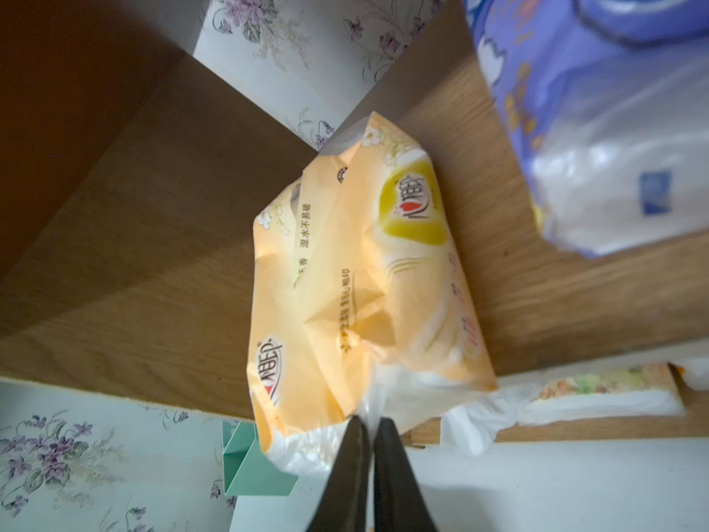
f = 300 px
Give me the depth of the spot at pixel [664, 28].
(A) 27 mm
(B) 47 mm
B
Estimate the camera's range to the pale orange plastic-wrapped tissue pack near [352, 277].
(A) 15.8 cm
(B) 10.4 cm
B
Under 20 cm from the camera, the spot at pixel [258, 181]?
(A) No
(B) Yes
A
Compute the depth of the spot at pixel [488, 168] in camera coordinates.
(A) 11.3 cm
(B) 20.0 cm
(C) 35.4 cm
A
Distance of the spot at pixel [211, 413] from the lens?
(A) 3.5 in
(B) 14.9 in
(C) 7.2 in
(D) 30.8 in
C
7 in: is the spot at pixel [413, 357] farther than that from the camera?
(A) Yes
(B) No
B
